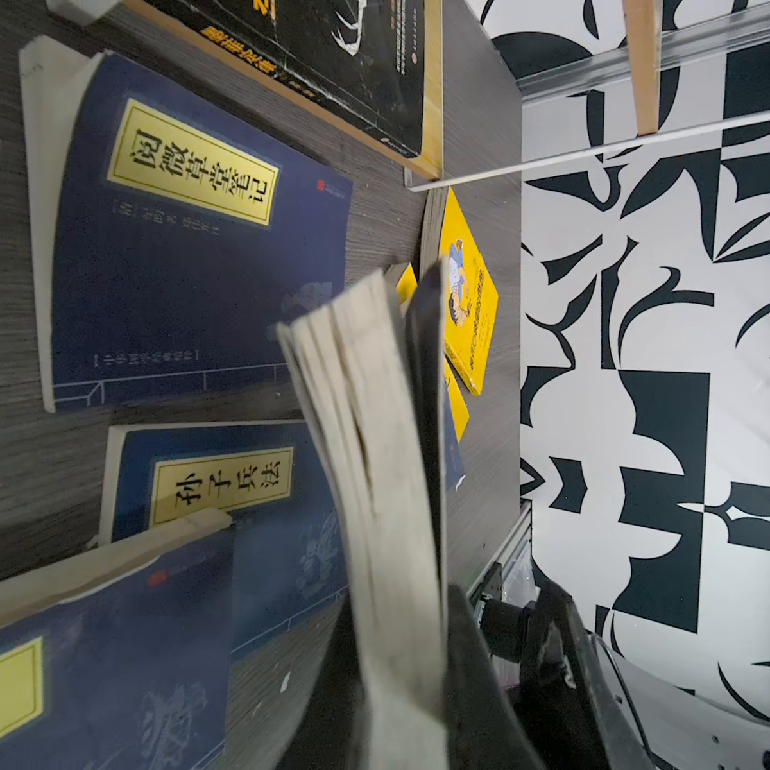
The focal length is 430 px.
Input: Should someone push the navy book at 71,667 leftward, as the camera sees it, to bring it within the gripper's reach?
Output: no
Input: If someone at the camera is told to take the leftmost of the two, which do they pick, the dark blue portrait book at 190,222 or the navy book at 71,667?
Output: the navy book
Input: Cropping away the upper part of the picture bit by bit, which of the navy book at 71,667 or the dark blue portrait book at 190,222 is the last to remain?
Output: the navy book
